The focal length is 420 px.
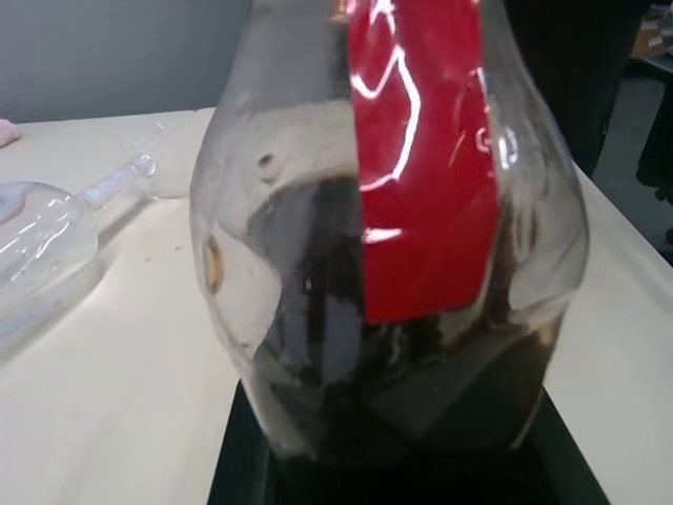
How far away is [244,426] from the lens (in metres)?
0.064

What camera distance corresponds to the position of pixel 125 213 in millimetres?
324

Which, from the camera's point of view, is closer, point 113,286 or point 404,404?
point 404,404

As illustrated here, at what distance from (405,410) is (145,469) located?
0.131m

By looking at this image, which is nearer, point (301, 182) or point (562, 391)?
point (301, 182)

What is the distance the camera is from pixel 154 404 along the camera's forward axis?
0.597 feet

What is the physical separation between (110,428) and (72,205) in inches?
5.18

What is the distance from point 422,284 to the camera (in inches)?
3.29

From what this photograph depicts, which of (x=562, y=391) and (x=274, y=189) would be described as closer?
(x=274, y=189)

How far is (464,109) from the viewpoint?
8.1cm

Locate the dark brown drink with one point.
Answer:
(314, 368)

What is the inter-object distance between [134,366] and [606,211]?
29.7 cm

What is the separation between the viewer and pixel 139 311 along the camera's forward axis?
233mm

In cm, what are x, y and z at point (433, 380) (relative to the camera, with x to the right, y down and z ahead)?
(1.8, 2.4, 7.7)

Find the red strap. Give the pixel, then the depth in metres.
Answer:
(420, 179), 0.082 metres

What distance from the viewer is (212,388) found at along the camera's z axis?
186 millimetres

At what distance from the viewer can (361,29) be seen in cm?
8.6

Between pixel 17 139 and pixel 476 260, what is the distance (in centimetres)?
62.4

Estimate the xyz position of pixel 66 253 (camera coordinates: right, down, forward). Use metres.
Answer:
(-0.150, -0.001, 0.230)
